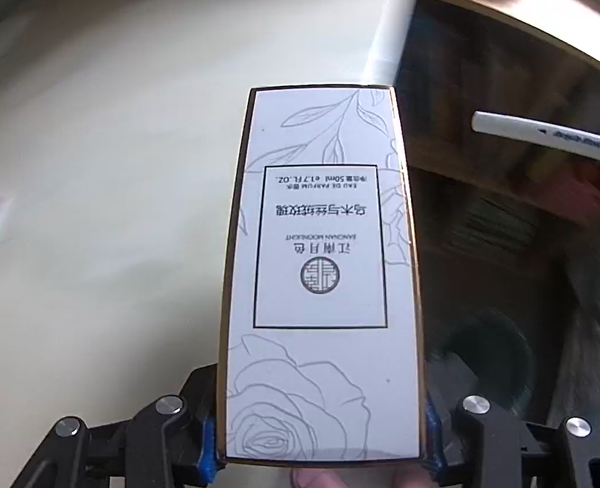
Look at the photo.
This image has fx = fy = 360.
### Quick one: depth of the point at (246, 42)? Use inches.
Maybe 10.5 in.

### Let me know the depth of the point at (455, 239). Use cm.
Maybe 90.0 cm.

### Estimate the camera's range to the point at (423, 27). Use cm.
I'd estimate 43.8 cm.

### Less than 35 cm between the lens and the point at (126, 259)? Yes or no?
yes

